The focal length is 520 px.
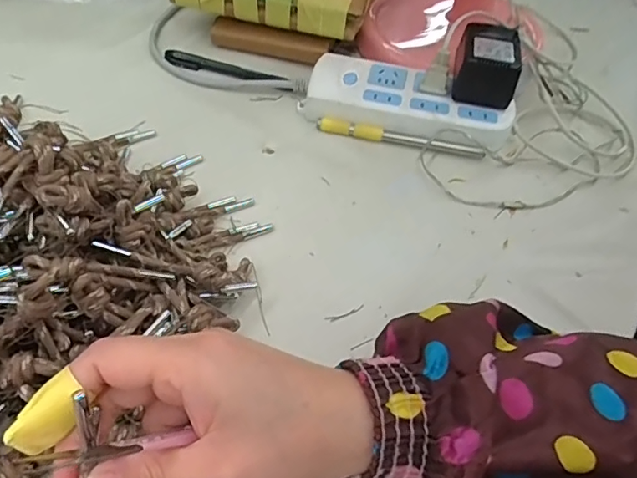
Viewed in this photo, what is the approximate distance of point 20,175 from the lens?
0.989ft

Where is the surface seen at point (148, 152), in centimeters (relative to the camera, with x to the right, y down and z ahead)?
(-14.3, -7.3, 44.0)

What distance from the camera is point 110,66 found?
510 millimetres

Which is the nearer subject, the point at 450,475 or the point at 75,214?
the point at 450,475

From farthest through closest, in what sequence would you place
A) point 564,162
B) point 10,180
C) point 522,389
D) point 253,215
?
point 564,162, point 253,215, point 10,180, point 522,389

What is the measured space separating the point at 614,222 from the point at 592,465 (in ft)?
0.843

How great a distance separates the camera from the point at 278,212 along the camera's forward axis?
410 mm

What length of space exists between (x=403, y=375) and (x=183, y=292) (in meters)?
0.159

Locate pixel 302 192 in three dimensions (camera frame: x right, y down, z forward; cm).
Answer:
(-1.3, -3.8, 42.3)

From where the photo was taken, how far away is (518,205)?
425mm

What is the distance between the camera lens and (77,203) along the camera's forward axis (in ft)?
0.974

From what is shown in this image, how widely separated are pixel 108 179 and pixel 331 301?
0.167m

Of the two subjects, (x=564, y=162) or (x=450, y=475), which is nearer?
(x=450, y=475)

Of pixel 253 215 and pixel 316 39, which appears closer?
pixel 253 215

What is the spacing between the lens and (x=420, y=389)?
8.53 inches

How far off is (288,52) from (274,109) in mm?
73

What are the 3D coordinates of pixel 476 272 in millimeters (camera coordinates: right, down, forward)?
(116, 25, 385)

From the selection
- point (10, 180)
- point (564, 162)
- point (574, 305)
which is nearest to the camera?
point (10, 180)

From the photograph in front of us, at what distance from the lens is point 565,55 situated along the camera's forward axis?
0.585 meters

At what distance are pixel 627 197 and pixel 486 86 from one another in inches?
5.91

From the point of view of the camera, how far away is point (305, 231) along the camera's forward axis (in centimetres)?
40.1

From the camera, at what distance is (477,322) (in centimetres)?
23.7

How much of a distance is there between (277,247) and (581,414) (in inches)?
8.93
